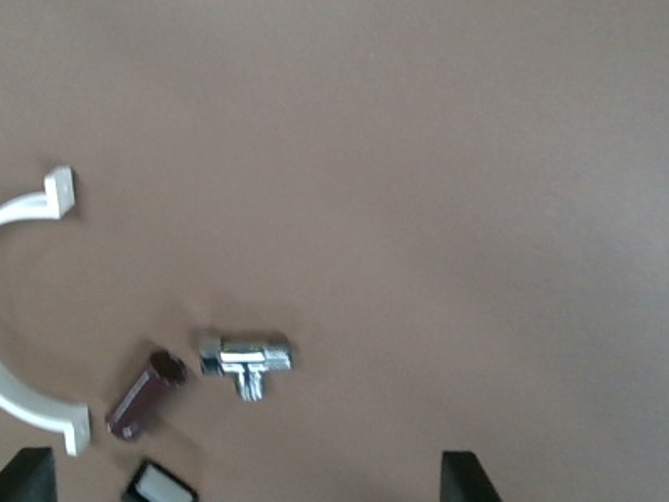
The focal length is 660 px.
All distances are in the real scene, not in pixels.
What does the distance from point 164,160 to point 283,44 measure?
103 millimetres

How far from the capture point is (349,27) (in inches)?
14.59

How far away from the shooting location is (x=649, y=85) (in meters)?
0.37

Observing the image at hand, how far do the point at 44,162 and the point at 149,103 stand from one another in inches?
3.22

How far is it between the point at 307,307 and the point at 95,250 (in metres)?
0.15

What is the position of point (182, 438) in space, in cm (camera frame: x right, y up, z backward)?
(-10.9, -13.4, -46.2)

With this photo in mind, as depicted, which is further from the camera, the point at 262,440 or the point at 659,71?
the point at 262,440

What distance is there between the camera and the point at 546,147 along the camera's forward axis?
0.38 m

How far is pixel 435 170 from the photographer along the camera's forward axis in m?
0.39

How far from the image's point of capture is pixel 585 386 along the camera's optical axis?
0.43 metres

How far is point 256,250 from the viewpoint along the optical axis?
415 millimetres

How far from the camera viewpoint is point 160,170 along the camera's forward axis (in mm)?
403

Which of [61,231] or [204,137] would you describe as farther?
[61,231]

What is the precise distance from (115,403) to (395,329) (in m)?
0.20

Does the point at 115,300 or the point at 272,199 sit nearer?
the point at 272,199

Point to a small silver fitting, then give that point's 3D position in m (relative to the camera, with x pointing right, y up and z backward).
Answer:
(246, 361), at (-0.057, -0.071, -0.418)

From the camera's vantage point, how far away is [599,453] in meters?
0.44

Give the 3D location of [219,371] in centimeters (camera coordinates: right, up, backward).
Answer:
(-7.5, -7.8, -42.2)
